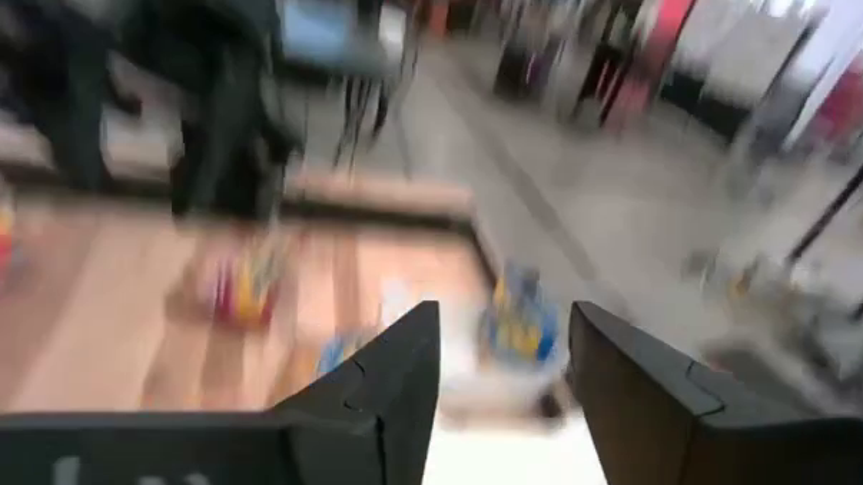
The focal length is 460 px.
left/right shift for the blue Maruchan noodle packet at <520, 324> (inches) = right 2.0
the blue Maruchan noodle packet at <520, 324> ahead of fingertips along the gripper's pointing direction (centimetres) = 36.4
